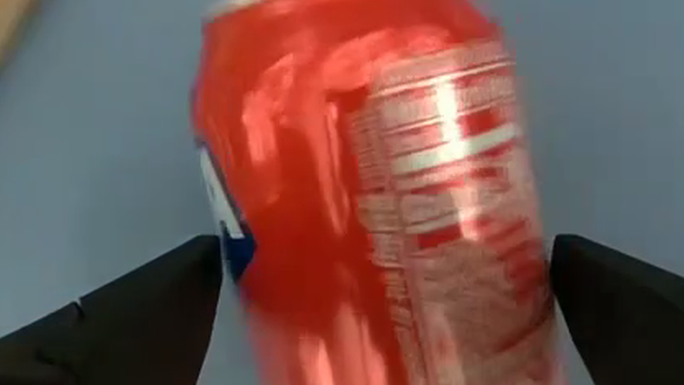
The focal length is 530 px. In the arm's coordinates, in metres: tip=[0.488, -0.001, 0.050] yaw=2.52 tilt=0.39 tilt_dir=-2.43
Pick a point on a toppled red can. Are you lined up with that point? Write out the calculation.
Toppled red can: pixel (382, 194)
Going straight down, the gripper lands at: (386, 257)
Error right in the picture ~ -0.006 m
Error up in the picture ~ 0.013 m
Picture right, in the arm's axes = (cos(yaw), sin(yaw)) = (cos(2.52), sin(2.52)) = (-0.813, 0.582)
Picture up, in the arm's axes = (-sin(yaw), cos(yaw)) = (-0.582, -0.813)
Move = error right * picture right + error up * picture up = -0.006 * (-0.813, 0.582) + 0.013 * (-0.582, -0.813) = (-0.003, -0.014) m
Goal = tip + move = (0.488, -0.001) + (-0.003, -0.014) = (0.485, -0.015) m
Distance to move = sqrt((-0.003)**2 + (-0.014)**2) = 0.014 m
Lined up (within 0.02 m)? 0.014 < 0.02, so yes
